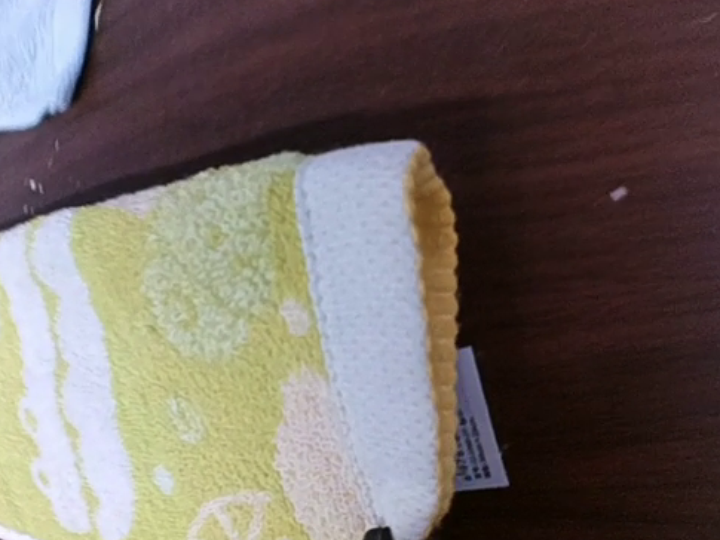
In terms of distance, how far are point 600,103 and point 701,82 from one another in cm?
2.2

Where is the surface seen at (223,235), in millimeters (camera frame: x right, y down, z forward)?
(-27, -7, 98)

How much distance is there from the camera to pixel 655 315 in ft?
0.277

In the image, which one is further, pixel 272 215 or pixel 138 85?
pixel 138 85

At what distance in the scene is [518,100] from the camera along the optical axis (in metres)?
0.090

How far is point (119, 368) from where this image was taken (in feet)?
0.376

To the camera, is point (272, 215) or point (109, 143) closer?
point (272, 215)

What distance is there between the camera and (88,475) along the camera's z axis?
12.7 centimetres

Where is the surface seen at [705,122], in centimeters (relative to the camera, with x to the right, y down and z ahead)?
(6.6, -2.9, 7.8)

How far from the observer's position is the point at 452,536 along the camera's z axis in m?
0.102

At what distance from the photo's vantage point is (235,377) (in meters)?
0.101

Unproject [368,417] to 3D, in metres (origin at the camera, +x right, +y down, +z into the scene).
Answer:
(0.001, 0.025, 0.084)

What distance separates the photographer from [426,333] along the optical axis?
80 millimetres

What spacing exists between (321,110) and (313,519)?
3.38 inches

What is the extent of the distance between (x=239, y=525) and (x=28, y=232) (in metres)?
0.097

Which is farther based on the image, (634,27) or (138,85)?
(138,85)

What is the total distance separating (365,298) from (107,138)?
9.2 cm

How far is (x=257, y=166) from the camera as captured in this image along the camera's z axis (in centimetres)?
9.4

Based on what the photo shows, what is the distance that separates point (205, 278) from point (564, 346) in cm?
7.3

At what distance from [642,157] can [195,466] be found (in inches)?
4.59

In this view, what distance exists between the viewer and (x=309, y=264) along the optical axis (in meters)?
0.083
